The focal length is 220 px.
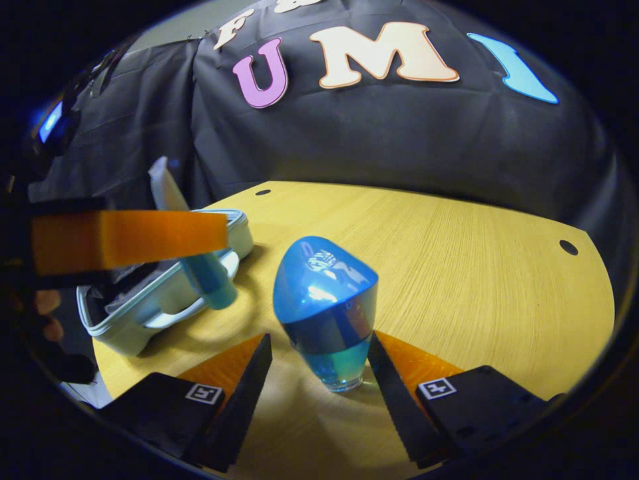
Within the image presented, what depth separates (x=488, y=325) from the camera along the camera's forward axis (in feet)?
0.501

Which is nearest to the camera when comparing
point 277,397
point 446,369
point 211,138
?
point 446,369

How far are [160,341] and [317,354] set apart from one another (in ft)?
0.831

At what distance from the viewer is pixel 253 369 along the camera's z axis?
92mm

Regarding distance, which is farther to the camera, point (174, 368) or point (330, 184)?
point (330, 184)

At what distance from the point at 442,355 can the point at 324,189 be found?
57.3cm

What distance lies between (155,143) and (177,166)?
0.204 metres

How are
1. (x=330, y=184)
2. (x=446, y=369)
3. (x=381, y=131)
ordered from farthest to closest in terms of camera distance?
(x=330, y=184)
(x=381, y=131)
(x=446, y=369)

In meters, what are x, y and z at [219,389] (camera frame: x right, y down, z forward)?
(-0.042, 0.071, 0.061)

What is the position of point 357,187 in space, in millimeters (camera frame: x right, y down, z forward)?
(108, -171, 597)

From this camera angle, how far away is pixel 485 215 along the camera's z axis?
349 millimetres

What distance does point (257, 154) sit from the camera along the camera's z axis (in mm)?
747

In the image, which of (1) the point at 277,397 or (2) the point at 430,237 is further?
(2) the point at 430,237

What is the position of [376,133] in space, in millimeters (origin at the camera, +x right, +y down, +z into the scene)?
(146, -313, 476)

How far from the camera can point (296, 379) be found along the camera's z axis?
150 millimetres

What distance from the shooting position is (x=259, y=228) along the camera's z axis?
0.449 m

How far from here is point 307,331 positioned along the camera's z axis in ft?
0.247

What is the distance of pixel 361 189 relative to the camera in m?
0.572

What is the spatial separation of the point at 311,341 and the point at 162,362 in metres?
0.237

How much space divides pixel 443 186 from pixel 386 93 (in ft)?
0.997

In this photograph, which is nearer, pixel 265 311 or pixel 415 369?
pixel 415 369

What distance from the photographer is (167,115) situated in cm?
68.6

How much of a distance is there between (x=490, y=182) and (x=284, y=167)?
64.9 centimetres
